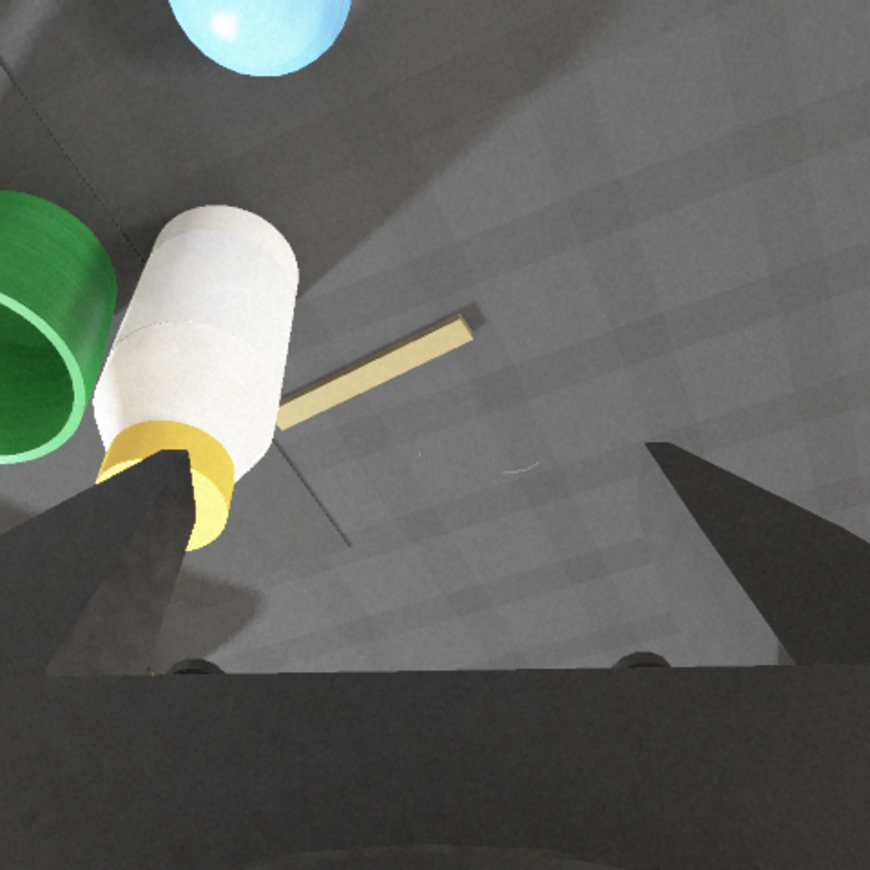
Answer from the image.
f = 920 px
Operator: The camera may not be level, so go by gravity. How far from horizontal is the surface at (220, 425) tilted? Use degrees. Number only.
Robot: 66
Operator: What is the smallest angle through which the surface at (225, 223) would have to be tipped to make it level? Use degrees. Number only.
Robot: 90
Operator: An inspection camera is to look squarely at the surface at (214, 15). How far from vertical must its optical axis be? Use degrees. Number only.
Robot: 23
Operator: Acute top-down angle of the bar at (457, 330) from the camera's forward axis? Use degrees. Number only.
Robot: 62
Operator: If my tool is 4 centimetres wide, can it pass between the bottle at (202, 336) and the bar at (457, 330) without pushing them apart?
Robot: no
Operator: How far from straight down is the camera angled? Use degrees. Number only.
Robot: 41
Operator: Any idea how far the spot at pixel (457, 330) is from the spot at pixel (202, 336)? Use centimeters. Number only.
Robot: 10
